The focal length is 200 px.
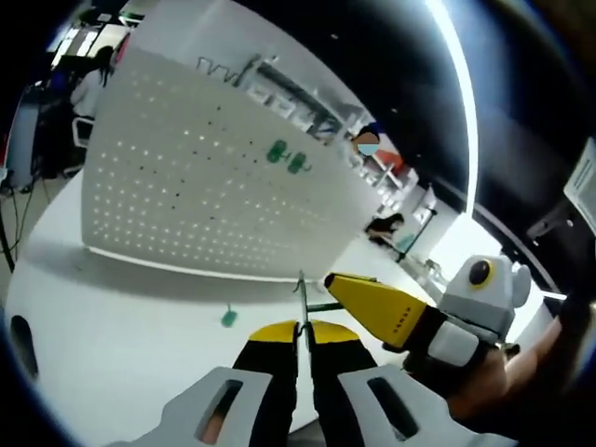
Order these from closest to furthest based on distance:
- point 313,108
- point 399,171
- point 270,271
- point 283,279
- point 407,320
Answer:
point 407,320 < point 270,271 < point 283,279 < point 313,108 < point 399,171

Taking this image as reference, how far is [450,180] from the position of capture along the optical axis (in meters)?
3.600

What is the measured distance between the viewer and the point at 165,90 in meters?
0.177

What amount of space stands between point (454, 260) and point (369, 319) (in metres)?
5.672

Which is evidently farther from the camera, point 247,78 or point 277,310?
point 247,78

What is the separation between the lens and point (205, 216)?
0.337m

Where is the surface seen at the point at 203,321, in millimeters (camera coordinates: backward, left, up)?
(-315, 185, -179)

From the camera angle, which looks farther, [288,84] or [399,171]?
[399,171]

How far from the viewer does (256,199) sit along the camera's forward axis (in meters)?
0.371

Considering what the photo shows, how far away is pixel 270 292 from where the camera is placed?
509mm

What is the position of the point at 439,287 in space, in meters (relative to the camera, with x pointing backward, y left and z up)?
(-2.721, -2.400, -1.031)

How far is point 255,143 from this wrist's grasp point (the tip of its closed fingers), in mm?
269

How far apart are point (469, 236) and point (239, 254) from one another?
5775mm

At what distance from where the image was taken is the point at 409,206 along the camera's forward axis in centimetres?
488.6

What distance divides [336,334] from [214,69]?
9.459 ft

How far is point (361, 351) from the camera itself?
69 millimetres

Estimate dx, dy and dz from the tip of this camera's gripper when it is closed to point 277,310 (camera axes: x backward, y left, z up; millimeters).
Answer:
(-343, 55, -157)

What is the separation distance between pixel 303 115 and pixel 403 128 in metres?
1.977

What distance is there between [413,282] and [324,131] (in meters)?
2.505

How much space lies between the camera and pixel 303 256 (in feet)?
1.829

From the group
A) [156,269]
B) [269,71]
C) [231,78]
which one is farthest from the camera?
[231,78]

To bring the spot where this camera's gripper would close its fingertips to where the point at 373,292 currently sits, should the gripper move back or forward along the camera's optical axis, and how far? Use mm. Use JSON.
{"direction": "back", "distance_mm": 39}

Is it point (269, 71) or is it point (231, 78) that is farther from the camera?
point (231, 78)

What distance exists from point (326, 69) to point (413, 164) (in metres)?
3.230

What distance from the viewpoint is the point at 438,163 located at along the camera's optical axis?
3.366 meters

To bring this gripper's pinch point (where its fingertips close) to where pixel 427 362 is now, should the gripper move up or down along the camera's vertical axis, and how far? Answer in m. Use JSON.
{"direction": "down", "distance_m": 0.027}

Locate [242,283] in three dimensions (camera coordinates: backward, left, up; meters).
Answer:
(-0.477, 0.148, -0.142)
